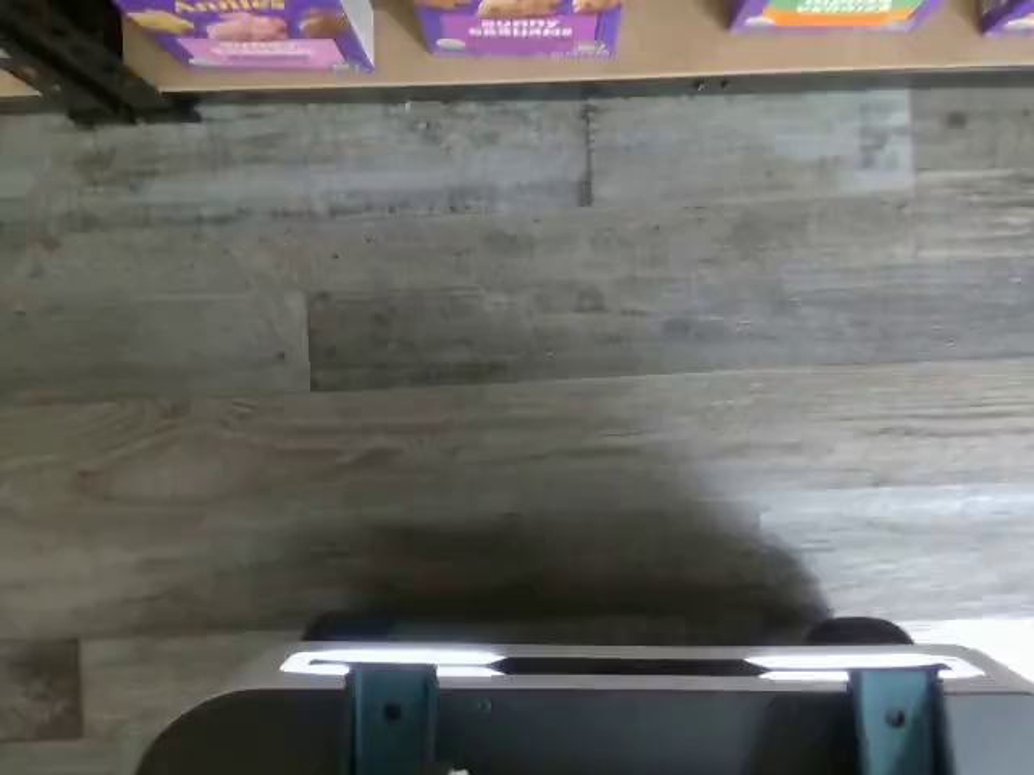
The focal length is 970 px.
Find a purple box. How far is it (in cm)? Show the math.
Position in the image: (461, 28)
Edges: (424, 29), (617, 29)
Apparent span = 617 − 424 = 193 px
Physical span ≈ 13.5 cm
Depth = focal length × physical span ÷ apparent span = 970 × 13.5 ÷ 193 = 67.8 cm
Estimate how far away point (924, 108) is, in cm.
80.5
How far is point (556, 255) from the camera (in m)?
0.804
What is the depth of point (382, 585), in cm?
80.5
